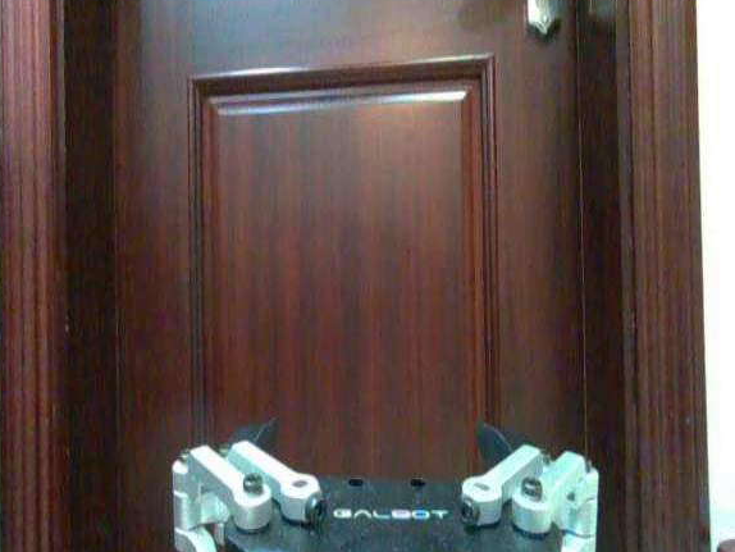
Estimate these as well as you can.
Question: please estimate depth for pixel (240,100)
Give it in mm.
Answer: About 610 mm.

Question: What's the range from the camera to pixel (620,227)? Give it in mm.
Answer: About 484 mm.

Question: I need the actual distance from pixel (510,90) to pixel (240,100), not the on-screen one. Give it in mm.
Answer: About 386 mm.

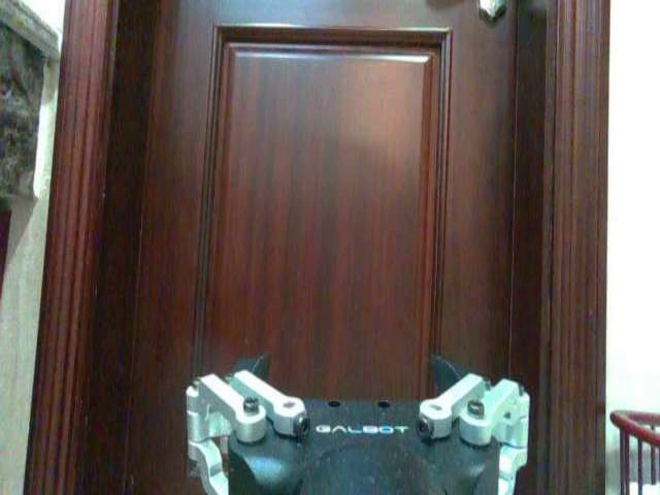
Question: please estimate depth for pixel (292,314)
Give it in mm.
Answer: About 599 mm.

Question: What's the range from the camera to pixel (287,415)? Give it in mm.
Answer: About 128 mm.

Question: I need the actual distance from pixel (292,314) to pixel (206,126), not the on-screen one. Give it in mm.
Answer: About 307 mm.

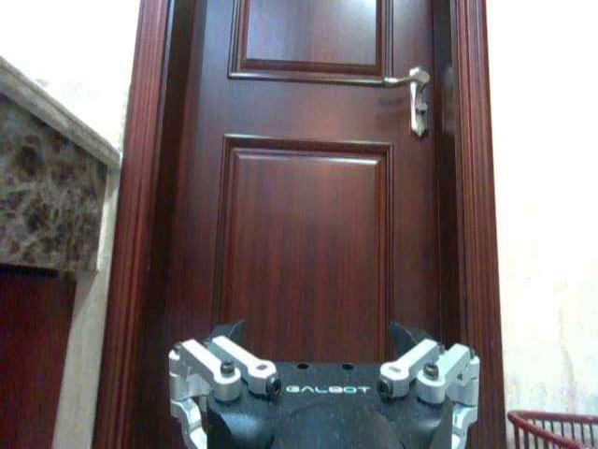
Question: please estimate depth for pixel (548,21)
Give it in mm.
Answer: About 728 mm.

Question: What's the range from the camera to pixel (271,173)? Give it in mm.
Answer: About 784 mm.

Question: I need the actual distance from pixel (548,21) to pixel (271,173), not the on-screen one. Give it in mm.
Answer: About 719 mm.

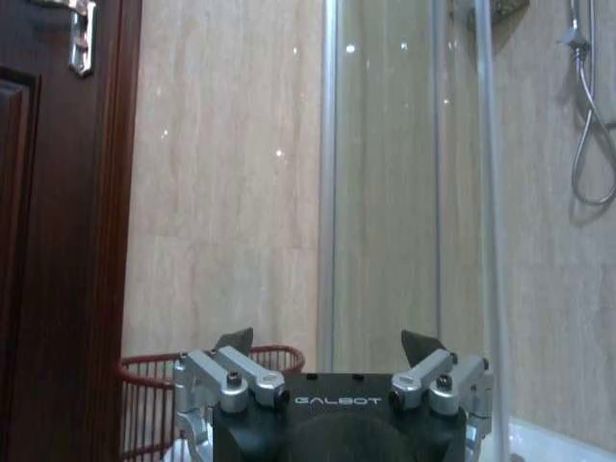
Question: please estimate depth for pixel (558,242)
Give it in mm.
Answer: About 1135 mm.

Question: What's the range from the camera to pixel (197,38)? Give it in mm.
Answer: About 778 mm.

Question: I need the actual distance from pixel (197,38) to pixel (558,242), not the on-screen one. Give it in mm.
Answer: About 1290 mm.

